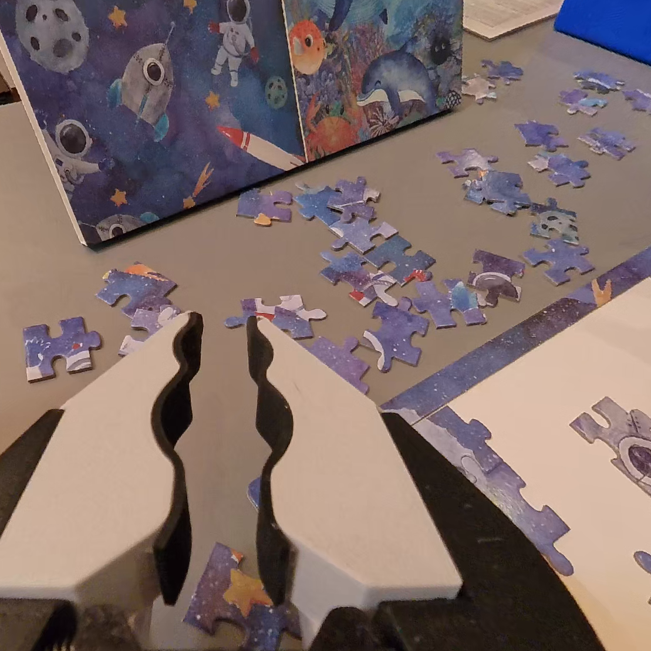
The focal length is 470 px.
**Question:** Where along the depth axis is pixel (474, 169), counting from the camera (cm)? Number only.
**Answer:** 35.3

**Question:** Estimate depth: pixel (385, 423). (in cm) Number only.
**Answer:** 9.6

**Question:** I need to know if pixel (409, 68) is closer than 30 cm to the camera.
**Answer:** No

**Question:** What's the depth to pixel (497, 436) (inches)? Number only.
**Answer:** 8.5

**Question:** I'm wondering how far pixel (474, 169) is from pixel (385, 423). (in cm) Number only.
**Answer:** 29.5

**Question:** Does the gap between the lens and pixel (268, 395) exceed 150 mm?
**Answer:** No

